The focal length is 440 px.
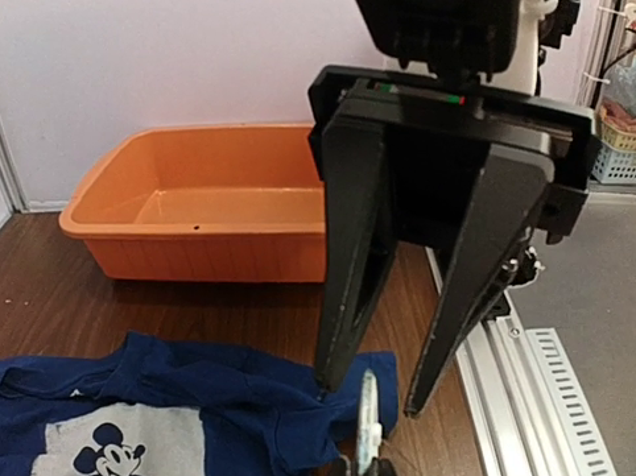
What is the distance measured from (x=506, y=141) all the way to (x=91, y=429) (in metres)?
0.421

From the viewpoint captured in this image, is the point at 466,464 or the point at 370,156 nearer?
the point at 370,156

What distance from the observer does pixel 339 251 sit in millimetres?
124

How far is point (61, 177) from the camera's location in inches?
28.37

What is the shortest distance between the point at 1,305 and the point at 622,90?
3.450 feet

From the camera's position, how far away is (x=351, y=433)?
354 millimetres

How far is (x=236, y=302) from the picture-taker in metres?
0.510

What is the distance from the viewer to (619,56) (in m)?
0.548

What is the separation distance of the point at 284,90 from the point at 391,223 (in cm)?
53.5

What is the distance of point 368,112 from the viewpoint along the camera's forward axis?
0.437 ft

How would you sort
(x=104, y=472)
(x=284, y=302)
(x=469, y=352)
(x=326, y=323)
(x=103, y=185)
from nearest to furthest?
1. (x=326, y=323)
2. (x=104, y=472)
3. (x=469, y=352)
4. (x=284, y=302)
5. (x=103, y=185)

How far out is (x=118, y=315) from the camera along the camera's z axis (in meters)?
0.493

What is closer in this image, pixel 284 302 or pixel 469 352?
pixel 469 352

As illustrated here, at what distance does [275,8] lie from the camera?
56.9 centimetres

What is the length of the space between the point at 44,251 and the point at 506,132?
2.216 ft

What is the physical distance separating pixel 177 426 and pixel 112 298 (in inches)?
8.41

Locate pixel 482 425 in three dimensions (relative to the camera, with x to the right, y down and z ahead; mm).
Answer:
(150, 175, 368)

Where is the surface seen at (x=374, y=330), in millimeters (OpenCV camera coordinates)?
(60, 100, 472)

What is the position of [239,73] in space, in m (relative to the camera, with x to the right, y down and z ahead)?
(-0.119, -0.244, 0.626)

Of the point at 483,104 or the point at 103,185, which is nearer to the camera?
the point at 483,104

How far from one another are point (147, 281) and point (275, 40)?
0.376m

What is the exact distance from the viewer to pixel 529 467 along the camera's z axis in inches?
12.91

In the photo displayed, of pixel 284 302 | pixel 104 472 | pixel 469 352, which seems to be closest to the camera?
pixel 104 472
